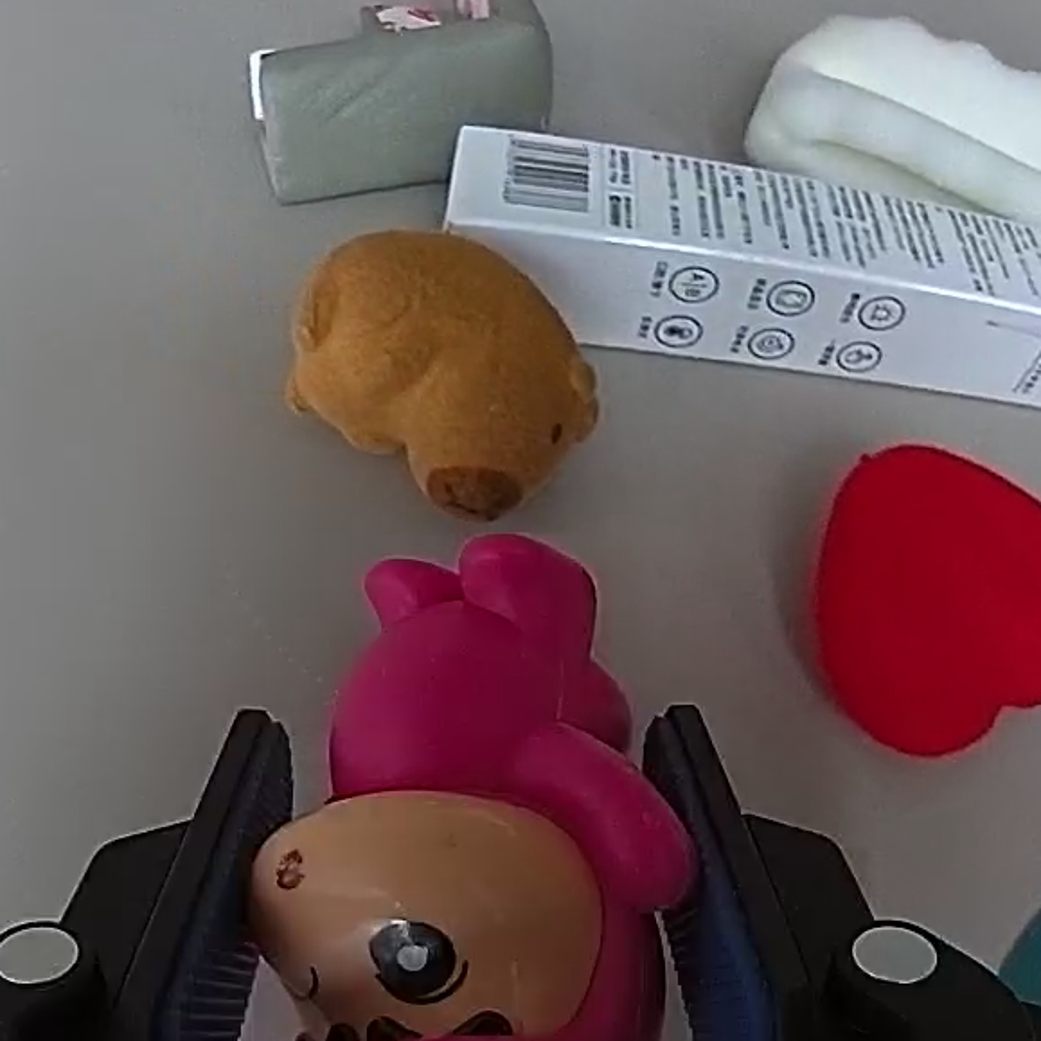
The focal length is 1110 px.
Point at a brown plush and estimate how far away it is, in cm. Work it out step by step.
Location: (443, 362)
Opposite edges: (310, 273), (570, 450)
Size in the image = sqrt((570 - 310)^2 + (450 - 273)^2) = 315 px
Real size ≈ 4.5 cm
Depth = focal length * real size / size in the image = 1110 * 4.5 / 315 = 15.9 cm
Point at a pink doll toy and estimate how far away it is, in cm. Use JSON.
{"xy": [470, 901], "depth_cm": 8.4}
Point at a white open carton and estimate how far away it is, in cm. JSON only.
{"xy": [847, 281], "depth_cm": 17.6}
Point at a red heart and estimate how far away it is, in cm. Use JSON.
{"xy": [964, 613], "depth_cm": 13.9}
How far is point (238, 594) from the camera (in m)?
0.157
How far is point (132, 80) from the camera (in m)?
0.238
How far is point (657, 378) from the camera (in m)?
0.190
